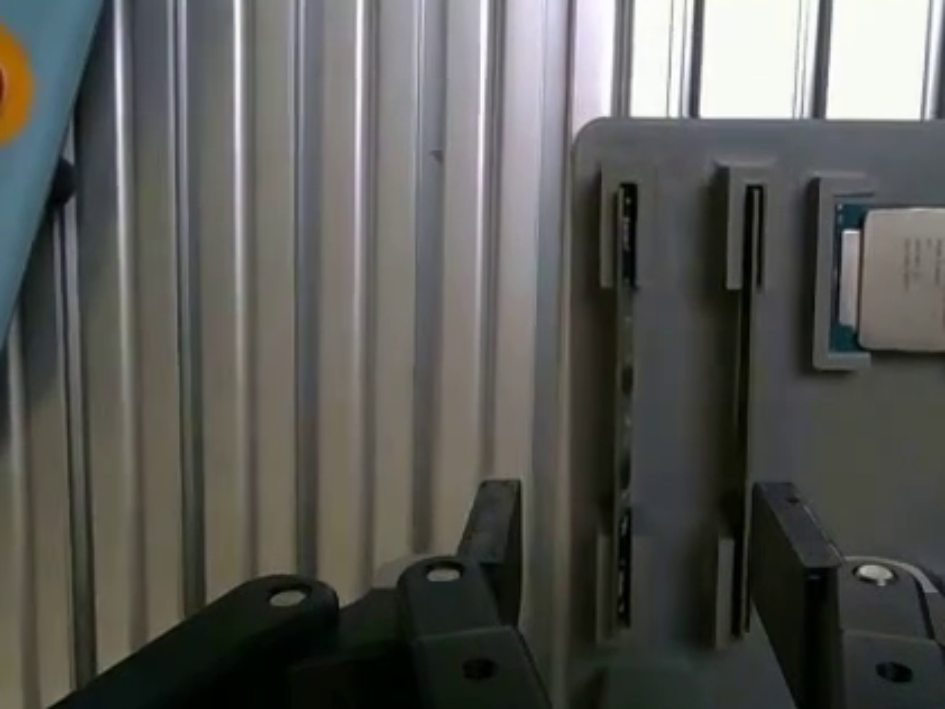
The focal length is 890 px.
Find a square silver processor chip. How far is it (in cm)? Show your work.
Position in the image: (925, 259)
Edges: (925, 209), (925, 351)
Apparent size = 351 − 209 = 142 px
True size ≈ 4.2 cm
Distance from the camera = focal length × true size ÷ apparent size = 890 × 4.2 ÷ 142 = 26.3 cm
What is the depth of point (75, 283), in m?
0.30
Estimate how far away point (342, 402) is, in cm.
29.7
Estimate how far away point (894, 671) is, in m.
0.08
